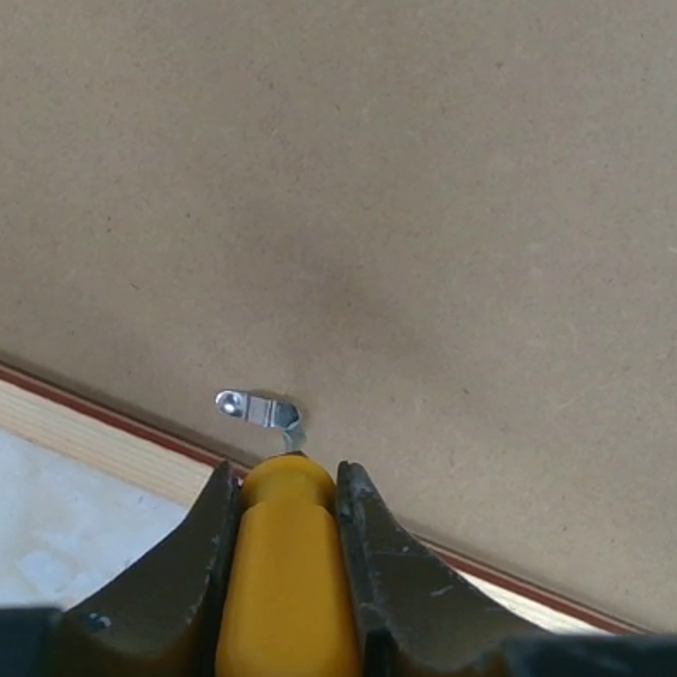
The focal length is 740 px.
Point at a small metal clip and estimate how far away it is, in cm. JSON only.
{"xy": [269, 412], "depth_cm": 20.5}
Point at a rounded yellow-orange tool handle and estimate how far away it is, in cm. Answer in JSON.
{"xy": [290, 674], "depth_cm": 8.1}
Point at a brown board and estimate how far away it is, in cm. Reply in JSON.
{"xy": [583, 223], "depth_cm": 18.4}
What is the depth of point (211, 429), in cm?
21.0
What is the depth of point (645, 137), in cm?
17.8
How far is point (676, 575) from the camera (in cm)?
20.3
